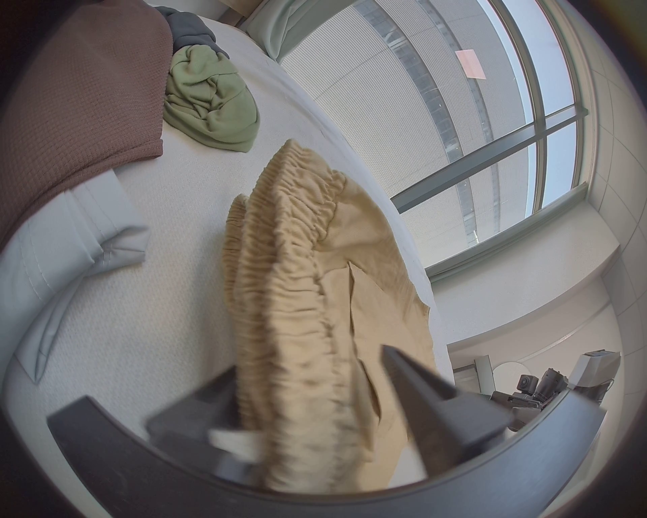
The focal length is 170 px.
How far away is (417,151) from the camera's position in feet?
3.51

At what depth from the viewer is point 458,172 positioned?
1029mm

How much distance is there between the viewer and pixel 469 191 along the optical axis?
118.6cm

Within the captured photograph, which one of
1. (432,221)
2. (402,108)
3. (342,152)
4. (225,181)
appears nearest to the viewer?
(225,181)

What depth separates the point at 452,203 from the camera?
1297 mm

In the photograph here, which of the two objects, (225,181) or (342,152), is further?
(342,152)

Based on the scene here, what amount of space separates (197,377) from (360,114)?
131.6 cm

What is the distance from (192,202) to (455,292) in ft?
7.21

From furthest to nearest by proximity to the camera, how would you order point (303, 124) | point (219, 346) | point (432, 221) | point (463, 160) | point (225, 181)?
point (432, 221) > point (463, 160) > point (303, 124) > point (225, 181) > point (219, 346)

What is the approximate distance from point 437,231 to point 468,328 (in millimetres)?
1056

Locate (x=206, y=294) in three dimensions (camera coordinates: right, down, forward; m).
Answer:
(-0.059, 0.018, 0.076)

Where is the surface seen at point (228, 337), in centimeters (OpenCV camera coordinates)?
(-4.8, 3.9, 7.7)

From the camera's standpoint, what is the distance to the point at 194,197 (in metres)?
0.09

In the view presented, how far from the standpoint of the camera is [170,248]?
69 mm

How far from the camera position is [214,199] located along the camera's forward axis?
0.324ft

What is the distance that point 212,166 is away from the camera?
0.10m

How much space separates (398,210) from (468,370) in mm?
2224

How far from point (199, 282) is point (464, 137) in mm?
1681

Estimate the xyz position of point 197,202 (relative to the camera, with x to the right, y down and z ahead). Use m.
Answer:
(-0.076, -0.035, 0.089)

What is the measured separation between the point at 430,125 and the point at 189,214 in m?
1.47

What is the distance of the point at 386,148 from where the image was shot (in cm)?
107.3

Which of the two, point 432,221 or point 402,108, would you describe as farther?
point 432,221

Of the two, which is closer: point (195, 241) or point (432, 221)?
point (195, 241)
